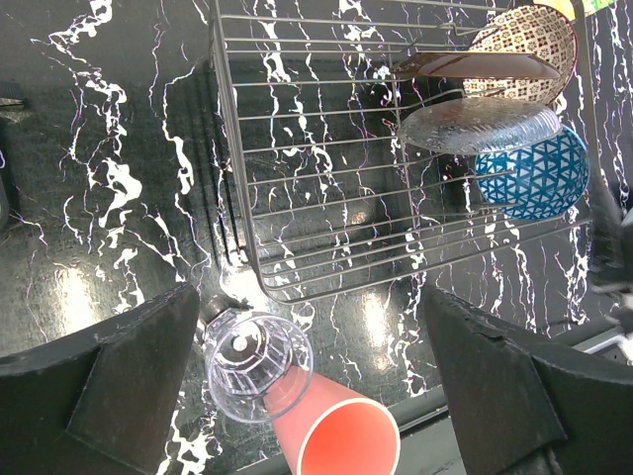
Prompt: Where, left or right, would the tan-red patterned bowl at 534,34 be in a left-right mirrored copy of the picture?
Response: Left

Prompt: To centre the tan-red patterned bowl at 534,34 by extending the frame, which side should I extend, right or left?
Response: Right

